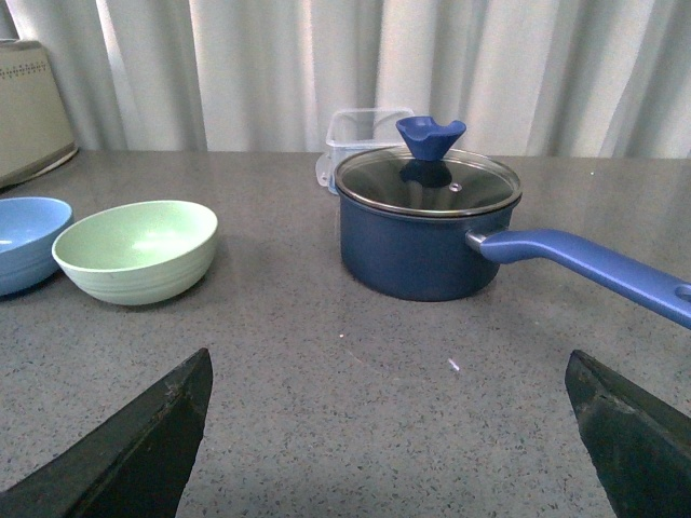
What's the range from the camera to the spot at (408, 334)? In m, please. It's roughly 0.350 m from the lens.
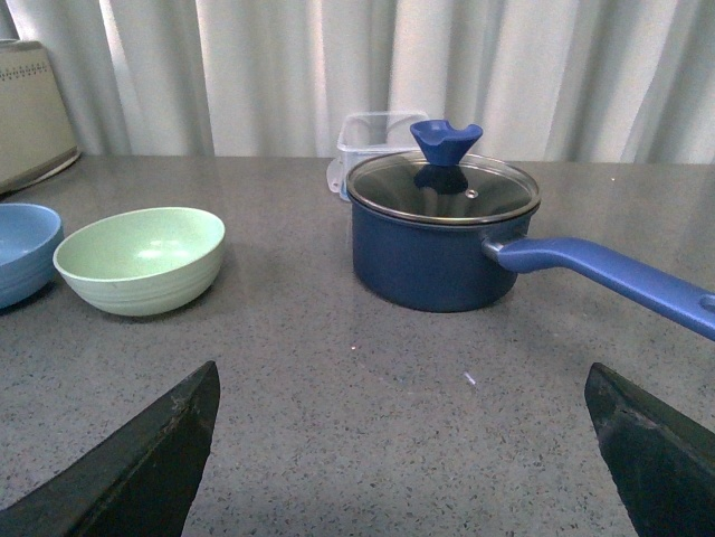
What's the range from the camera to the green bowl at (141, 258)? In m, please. It's roughly 0.433 m from the lens.
